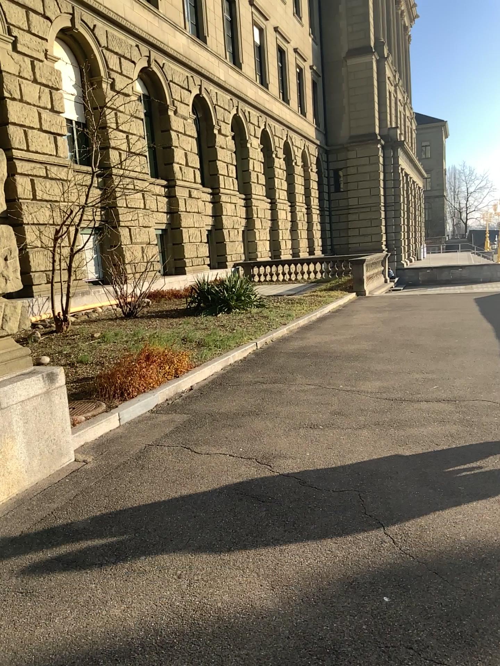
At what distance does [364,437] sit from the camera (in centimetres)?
417

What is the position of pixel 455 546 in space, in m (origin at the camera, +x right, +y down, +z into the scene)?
(1.01, 1.07, 2.69)

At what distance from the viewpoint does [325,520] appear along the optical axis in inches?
117

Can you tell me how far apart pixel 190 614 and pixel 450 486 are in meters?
1.79

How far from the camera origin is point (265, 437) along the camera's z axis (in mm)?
4273

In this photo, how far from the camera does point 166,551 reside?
273 cm

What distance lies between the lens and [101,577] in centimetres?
255

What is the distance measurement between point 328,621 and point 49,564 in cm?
137

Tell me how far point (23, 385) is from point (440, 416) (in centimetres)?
317

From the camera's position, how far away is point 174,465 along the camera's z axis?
3.78 m

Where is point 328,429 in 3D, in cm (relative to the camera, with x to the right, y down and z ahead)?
(63, 82, 438)

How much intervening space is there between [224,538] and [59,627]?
877 mm

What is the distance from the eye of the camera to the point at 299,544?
9.03 feet

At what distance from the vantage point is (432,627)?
2158 millimetres

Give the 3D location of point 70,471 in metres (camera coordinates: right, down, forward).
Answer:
(-1.22, 0.99, 3.77)

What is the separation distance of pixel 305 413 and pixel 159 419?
1.28 metres

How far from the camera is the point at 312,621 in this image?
7.22 ft
